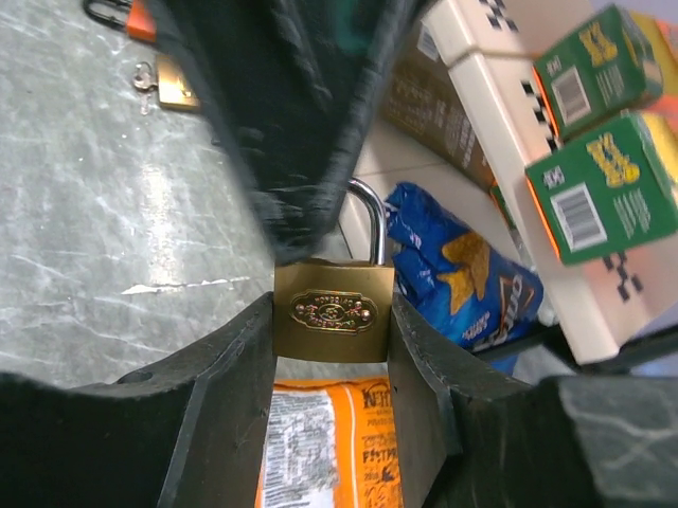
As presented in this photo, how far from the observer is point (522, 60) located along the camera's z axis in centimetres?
33.6

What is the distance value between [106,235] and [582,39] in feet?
1.330

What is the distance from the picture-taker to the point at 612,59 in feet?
0.929

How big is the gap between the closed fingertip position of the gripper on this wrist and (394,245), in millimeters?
267

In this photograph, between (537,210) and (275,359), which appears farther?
(537,210)

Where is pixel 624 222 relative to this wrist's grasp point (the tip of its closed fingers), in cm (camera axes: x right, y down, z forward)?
(16.1, -3.5, 8.3)

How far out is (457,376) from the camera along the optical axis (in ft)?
0.250

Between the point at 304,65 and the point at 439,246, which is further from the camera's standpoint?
the point at 439,246

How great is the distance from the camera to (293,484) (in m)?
0.338

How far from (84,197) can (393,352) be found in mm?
342

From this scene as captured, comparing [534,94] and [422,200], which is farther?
[422,200]

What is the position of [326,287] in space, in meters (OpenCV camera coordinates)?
(-0.006, 0.011, 0.131)

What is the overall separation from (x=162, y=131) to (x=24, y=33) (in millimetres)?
140

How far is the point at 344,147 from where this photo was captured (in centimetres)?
9.0

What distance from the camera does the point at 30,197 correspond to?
0.335 m

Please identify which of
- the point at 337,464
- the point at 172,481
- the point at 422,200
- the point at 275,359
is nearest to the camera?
the point at 172,481

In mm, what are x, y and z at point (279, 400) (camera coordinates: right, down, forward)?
(-56, 124, 346)

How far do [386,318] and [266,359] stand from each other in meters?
0.039

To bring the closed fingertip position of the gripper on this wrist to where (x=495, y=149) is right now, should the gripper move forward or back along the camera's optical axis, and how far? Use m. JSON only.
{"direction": "forward", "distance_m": 0.146}

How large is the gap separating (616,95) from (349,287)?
0.875 ft

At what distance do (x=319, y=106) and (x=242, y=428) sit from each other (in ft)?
0.247

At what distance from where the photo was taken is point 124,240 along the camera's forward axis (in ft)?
1.181

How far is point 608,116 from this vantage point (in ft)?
0.962

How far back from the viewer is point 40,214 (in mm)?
335

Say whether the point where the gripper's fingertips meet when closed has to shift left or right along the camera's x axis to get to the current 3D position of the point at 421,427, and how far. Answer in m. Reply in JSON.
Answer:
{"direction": "right", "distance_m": 0.019}

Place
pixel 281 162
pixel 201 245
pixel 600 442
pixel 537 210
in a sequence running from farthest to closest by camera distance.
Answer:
1. pixel 201 245
2. pixel 537 210
3. pixel 281 162
4. pixel 600 442

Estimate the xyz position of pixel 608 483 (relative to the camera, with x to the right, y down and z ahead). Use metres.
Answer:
(0.018, 0.016, 0.029)
